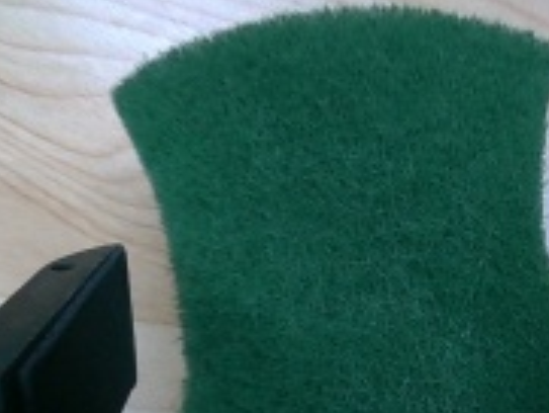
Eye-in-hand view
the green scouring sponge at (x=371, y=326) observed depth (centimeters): 9.4
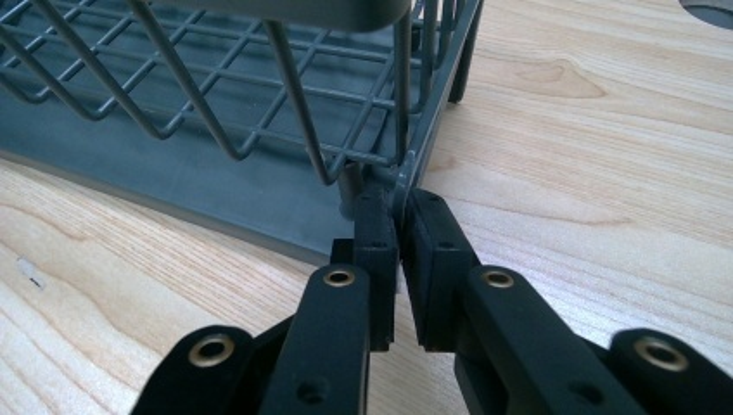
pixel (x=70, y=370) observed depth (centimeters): 12.3
